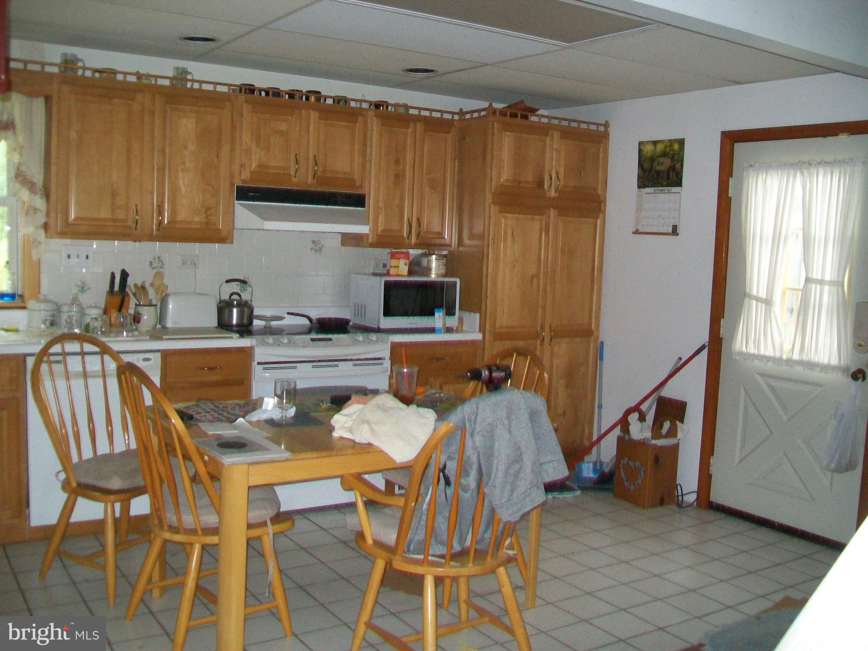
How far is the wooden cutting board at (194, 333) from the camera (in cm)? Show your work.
Endpoints: (149, 333), (234, 332)
Physical size ~ 42.8 cm
Size in the image = sqrt((234 - 149)**2 + (333 - 332)**2) = 85 px
Focal length ~ 850 px
Depth = focal length * physical size / size in the image = 850 * 42.8 / 85 = 428.0 cm
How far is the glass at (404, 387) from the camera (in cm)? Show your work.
Endpoints: (407, 365), (403, 403)
Physical size ~ 16.2 cm
Size in the image = sqrt((407 - 403)**2 + (403 - 365)**2) = 38 px
Depth = focal length * physical size / size in the image = 850 * 16.2 / 38 = 362.4 cm
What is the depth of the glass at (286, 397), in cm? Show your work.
Endpoints: (284, 378), (283, 422)
Physical size ~ 16.7 cm
Size in the image = sqrt((284 - 283)**2 + (422 - 378)**2) = 44 px
Depth = focal length * physical size / size in the image = 850 * 16.7 / 44 = 322.6 cm
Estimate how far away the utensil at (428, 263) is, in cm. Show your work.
Endpoints: (409, 263), (446, 263)
Physical size ~ 21.9 cm
Size in the image = 446 - 409 = 37 px
Depth = focal length * physical size / size in the image = 850 * 21.9 / 37 = 503.1 cm
